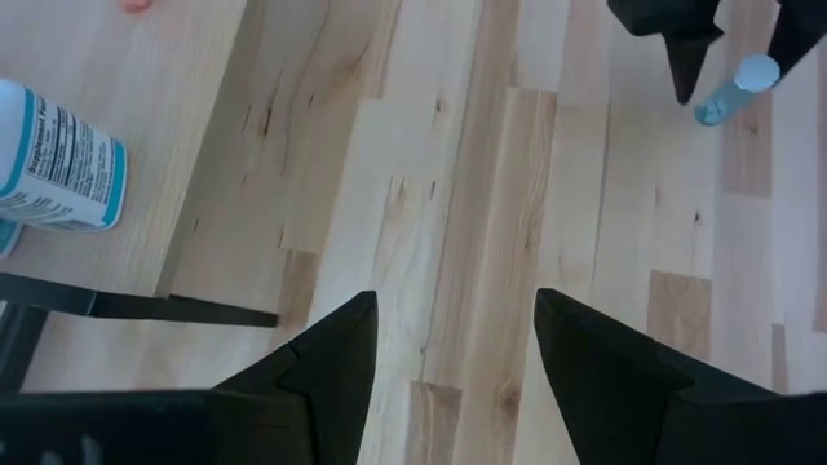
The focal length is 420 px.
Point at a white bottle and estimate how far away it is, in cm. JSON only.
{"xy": [61, 156], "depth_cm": 17.5}
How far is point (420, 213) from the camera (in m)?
0.35
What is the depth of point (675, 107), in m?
0.36
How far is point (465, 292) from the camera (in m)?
0.34
